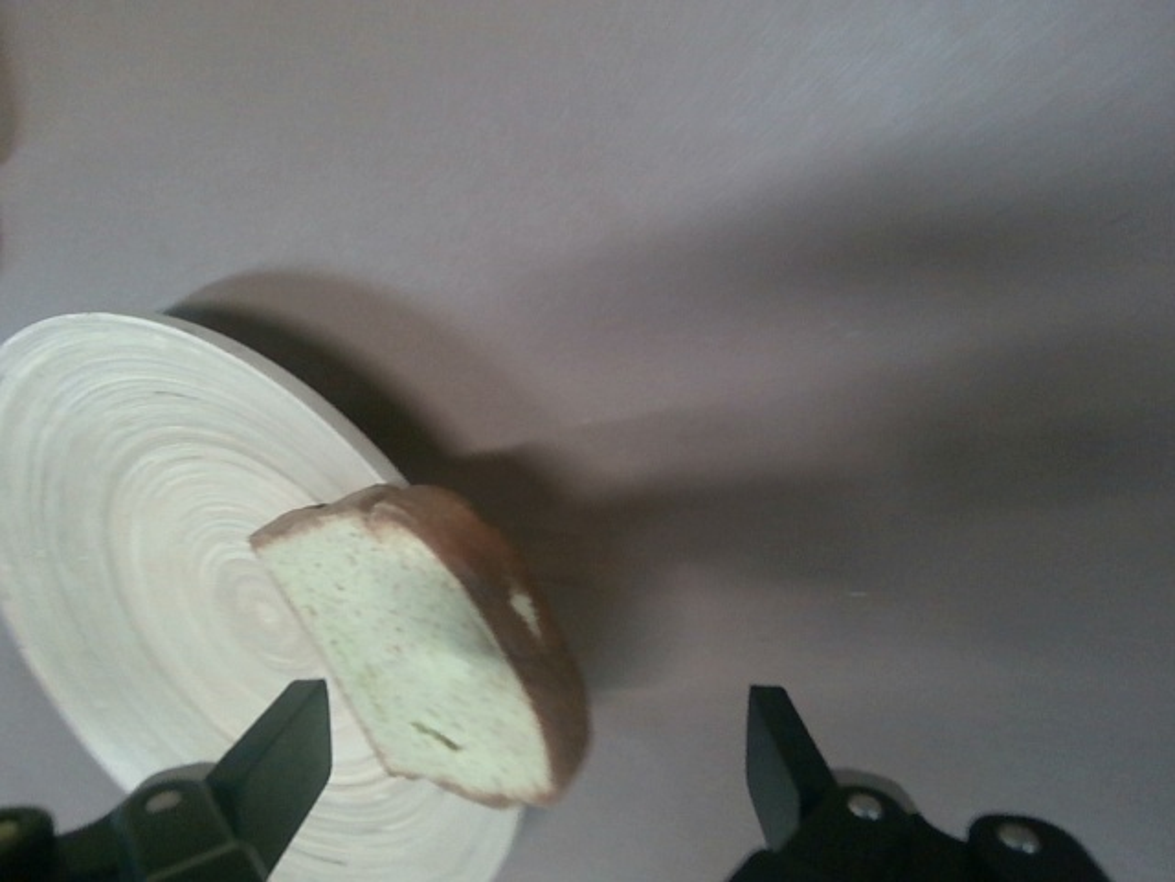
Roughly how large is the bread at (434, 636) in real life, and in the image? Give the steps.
Physical span ≈ 11.3 cm
Edge pixels: (349, 497), (538, 804)
Span in the image = √((538 - 349)² + (804 - 497)²) = 361 px
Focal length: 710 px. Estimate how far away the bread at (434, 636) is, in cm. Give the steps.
Depth = focal length × physical span / span in the image = 710 × 11.3 / 361 = 22.2 cm
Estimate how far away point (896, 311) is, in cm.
19.0
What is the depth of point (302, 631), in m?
0.329
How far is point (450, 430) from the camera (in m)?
0.263
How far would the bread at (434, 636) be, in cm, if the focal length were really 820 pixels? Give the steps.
Depth = focal length × physical span / span in the image = 820 × 11.3 / 361 = 25.7 cm
